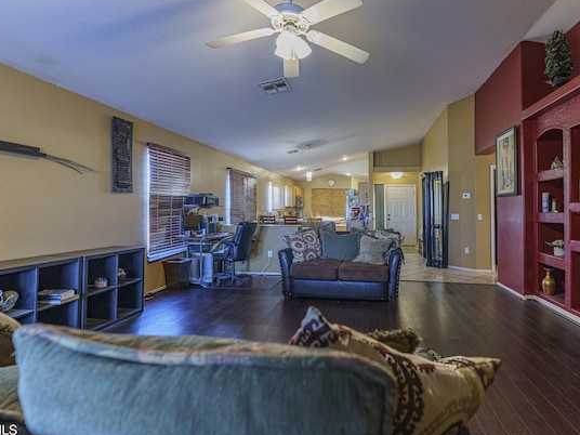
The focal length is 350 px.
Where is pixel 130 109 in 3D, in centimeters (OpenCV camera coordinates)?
(-187, -126, 408)

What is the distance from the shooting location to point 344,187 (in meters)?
14.4

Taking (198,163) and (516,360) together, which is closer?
(516,360)

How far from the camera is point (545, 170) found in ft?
13.9

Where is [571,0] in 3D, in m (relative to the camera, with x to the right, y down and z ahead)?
(2.74, -2.11, 3.45)

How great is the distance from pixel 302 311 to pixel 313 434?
139 inches

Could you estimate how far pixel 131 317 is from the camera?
3721mm

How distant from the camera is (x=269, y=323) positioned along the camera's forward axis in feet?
11.6

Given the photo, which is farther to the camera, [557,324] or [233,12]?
[557,324]

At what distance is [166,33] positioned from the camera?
272 cm

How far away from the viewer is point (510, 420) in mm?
1883

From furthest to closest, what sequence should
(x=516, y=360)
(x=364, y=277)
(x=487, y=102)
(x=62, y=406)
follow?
1. (x=487, y=102)
2. (x=364, y=277)
3. (x=516, y=360)
4. (x=62, y=406)

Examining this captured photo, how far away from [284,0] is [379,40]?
4.06ft

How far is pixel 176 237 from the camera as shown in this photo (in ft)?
17.5

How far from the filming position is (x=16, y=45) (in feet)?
8.34

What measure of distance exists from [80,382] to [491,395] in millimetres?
2357

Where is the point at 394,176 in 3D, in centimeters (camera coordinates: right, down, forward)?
(317, -123, 1066)

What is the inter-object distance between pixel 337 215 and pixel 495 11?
11.1 metres

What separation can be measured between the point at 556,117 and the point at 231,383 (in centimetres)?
463

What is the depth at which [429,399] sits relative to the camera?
2.32ft

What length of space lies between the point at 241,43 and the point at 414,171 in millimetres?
7915

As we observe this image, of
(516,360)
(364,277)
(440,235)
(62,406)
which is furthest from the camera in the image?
(440,235)

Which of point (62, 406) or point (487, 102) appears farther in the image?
point (487, 102)
